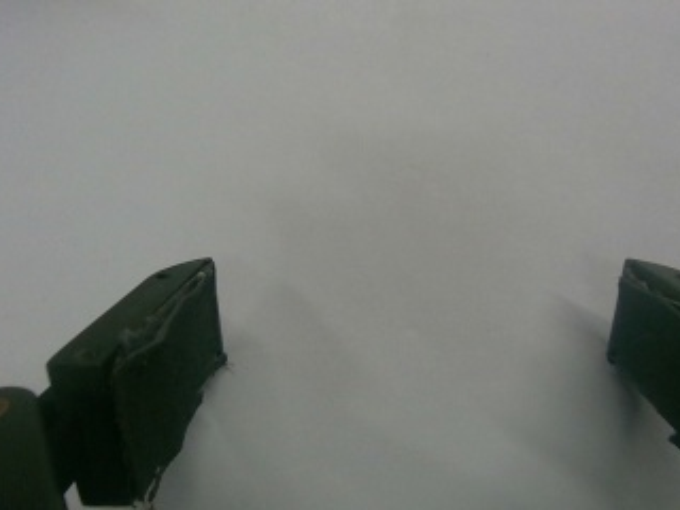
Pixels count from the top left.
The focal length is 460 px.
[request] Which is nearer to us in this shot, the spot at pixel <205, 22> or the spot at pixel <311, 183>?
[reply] the spot at pixel <311, 183>
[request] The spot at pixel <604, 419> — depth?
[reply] 10.3cm
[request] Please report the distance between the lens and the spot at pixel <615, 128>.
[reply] 14.3cm
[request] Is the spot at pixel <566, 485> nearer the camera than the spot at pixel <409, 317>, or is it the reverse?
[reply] the spot at pixel <566, 485>
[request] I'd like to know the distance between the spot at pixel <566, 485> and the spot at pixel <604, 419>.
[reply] 1.8cm
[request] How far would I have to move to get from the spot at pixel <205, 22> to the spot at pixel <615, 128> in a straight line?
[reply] 15.2cm
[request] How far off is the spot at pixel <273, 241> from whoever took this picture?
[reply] 13.2cm
